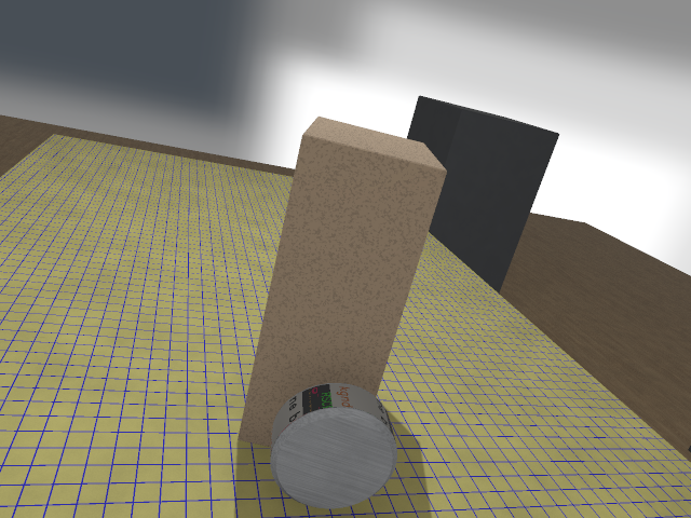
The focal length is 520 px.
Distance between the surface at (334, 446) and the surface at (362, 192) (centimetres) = 16 cm
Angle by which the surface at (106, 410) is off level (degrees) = 0°
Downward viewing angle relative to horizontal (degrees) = 20°
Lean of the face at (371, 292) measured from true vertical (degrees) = 0°
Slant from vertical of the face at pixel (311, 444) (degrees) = 0°
